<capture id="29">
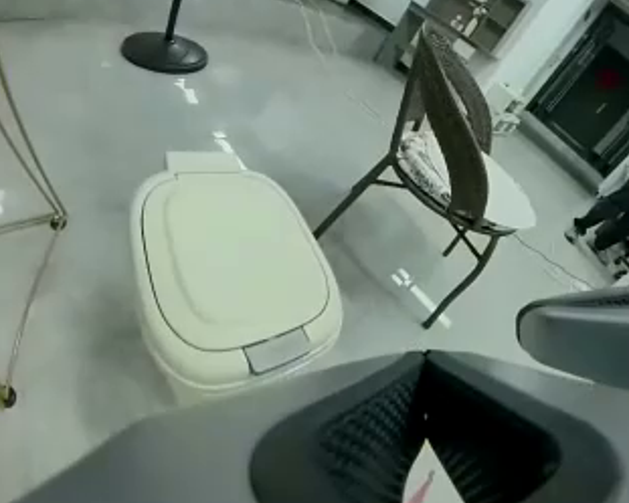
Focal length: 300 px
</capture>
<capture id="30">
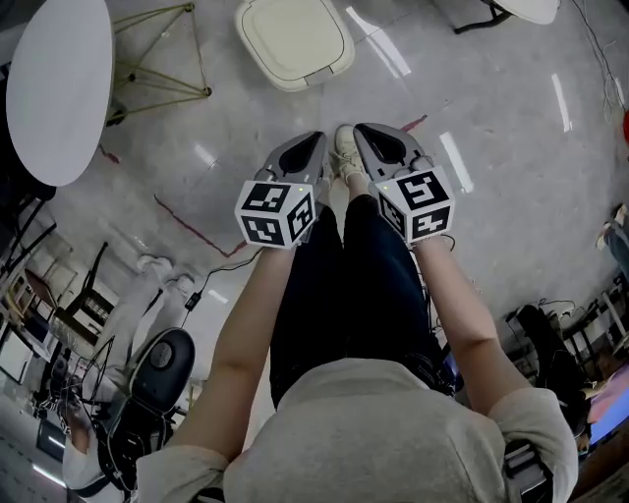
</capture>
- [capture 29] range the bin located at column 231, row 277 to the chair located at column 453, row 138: 437 millimeters
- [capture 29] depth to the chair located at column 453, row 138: 491 millimeters
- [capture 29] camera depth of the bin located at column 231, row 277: 333 millimeters
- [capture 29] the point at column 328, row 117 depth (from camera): 1490 millimeters
